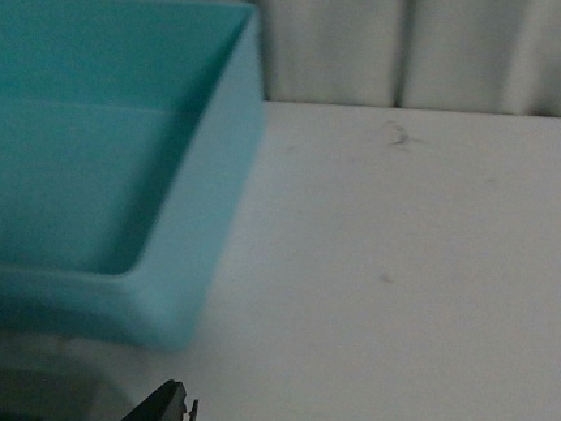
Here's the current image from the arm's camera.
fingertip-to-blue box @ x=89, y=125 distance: 44.5 cm
